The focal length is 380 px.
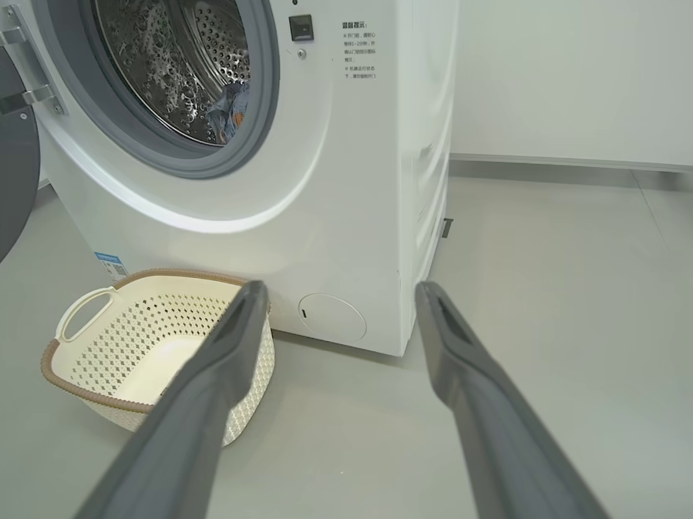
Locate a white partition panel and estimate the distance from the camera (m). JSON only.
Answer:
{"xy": [604, 67], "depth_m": 0.837}

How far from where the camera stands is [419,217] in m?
0.562

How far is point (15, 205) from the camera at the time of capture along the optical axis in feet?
1.602

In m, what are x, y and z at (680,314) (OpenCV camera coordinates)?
(0.563, 0.093, 0.641)

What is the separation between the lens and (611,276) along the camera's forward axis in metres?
0.736

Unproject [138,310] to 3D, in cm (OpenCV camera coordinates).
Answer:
(-36.1, 8.8, 62.6)

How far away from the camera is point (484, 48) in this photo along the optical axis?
878 mm

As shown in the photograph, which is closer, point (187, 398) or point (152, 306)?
point (187, 398)

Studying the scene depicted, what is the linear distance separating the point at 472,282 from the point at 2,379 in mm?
913

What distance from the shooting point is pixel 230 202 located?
525 millimetres

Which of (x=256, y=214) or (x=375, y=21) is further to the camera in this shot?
(x=256, y=214)

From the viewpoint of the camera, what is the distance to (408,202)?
0.470m

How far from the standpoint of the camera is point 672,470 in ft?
1.442

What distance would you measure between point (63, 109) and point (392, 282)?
0.520m

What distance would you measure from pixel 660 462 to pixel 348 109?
558mm

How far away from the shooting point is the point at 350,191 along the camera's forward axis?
1.428ft

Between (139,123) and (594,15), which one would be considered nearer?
(139,123)

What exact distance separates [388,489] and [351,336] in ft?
0.726
